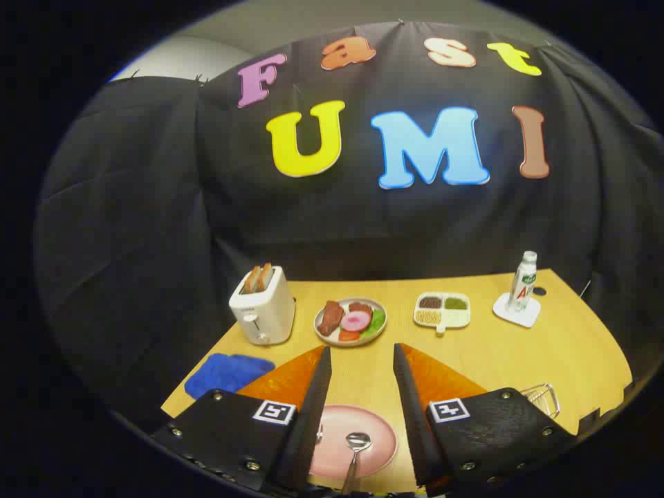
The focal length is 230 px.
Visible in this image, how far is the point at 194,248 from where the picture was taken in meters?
0.931

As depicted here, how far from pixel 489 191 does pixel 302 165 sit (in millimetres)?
656

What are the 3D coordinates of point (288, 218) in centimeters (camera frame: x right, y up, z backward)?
(-17.1, 13.6, -85.9)

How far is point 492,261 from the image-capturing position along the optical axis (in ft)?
2.284

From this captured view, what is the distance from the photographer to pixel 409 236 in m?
0.759

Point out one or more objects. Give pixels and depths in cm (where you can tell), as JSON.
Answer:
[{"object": "toaster", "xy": [261, 306], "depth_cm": 50.4}, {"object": "bottle", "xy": [523, 282], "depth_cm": 42.1}, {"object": "divided tray", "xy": [443, 310], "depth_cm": 56.2}, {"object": "blue cloth", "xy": [226, 372], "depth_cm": 37.6}, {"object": "pink plate", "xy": [337, 427]}, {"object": "wire holder", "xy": [543, 397]}]

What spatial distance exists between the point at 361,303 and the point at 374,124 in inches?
26.10

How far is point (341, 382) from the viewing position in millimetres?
399

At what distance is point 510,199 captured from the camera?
58.9 centimetres

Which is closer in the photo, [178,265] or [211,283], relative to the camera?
[178,265]

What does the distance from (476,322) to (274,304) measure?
0.532 metres

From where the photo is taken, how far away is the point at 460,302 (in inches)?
22.78

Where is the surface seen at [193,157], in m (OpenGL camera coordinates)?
(-0.677, 0.496, -0.844)

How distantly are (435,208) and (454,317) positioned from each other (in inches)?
16.09

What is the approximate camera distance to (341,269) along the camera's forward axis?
89.0 centimetres

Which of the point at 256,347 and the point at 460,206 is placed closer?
the point at 256,347

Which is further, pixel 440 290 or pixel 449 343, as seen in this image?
pixel 440 290

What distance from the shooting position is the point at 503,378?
0.282m
